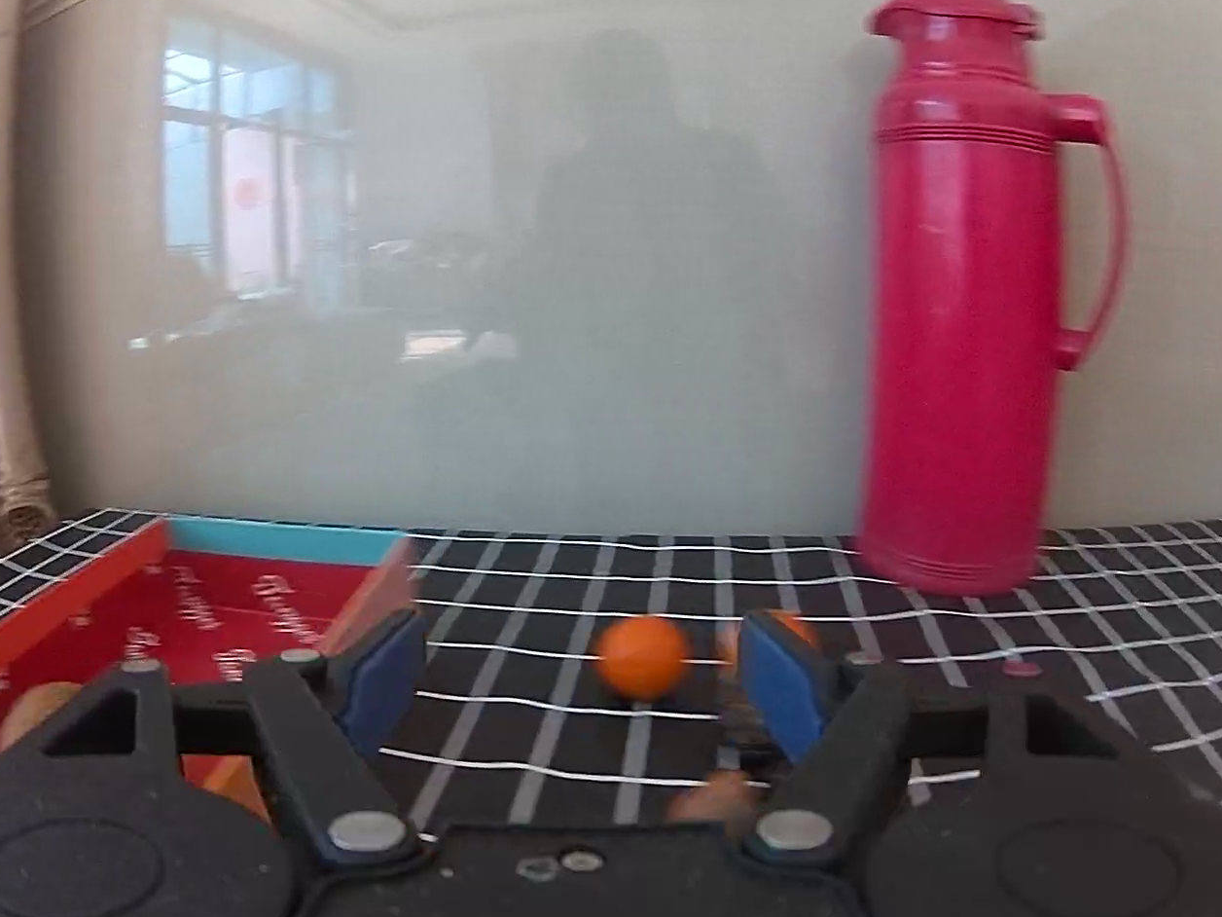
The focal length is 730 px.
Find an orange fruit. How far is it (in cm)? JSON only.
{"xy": [640, 653], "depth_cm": 31.1}
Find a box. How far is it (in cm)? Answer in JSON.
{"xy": [208, 597], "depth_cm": 39.6}
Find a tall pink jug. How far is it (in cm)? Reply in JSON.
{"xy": [976, 347], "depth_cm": 37.1}
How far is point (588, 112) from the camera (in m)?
0.48
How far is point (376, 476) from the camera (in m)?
0.57
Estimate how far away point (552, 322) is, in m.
0.52
